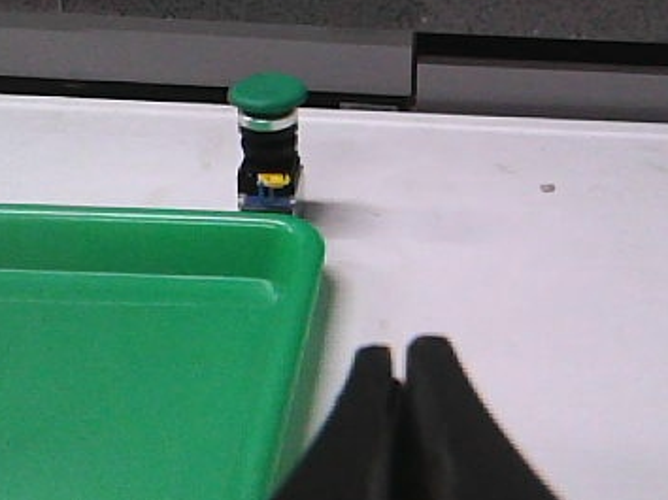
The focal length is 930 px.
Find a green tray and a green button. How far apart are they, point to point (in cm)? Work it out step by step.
Green tray: at (51, 397), depth ~ 37.1 cm
Green button: at (265, 95), depth ~ 44.6 cm
Offset across the image ~ 14.5 cm
Depth offset = 44.6 - 37.1 = 7.5 cm
Distance = sqrt(offset across the image**2 + depth offset**2) = sqrt(14.5**2 + 7.5**2) = 16.3 cm
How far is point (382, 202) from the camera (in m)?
0.508
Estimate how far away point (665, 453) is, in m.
0.351
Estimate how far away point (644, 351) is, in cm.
40.2
